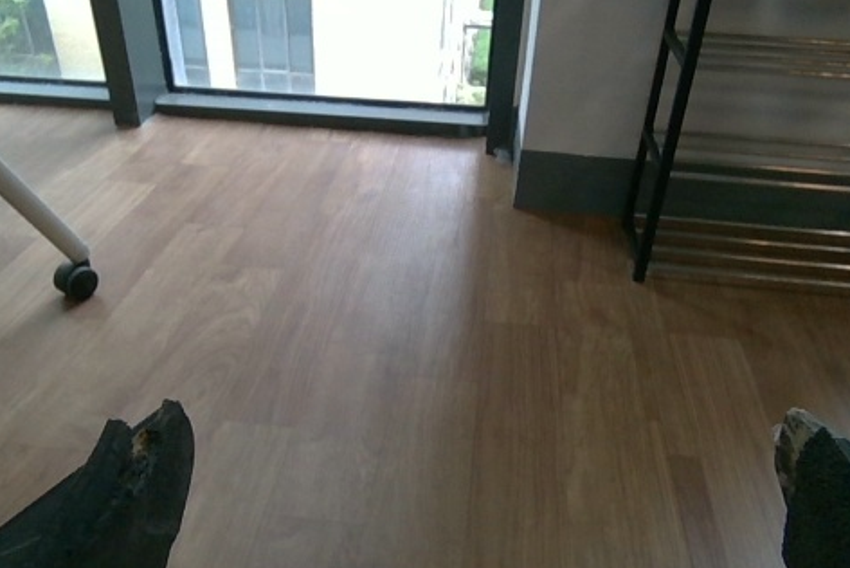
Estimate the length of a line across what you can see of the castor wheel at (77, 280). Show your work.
Actual span ≈ 6.0 cm
Edge pixels: (61, 264), (92, 295)
Span in the image = √((92 - 61)² + (295 - 264)²) = 44 px
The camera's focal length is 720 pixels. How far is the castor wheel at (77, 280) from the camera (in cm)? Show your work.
Distance from the camera = focal length × actual span / span in the image = 720 × 6.0 / 44 = 98.2 cm
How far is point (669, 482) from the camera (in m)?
0.778
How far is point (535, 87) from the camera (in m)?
1.212
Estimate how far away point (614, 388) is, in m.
0.906
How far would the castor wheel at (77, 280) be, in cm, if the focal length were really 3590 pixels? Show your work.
Distance from the camera = focal length × actual span / span in the image = 3590 × 6.0 / 44 = 489.5 cm
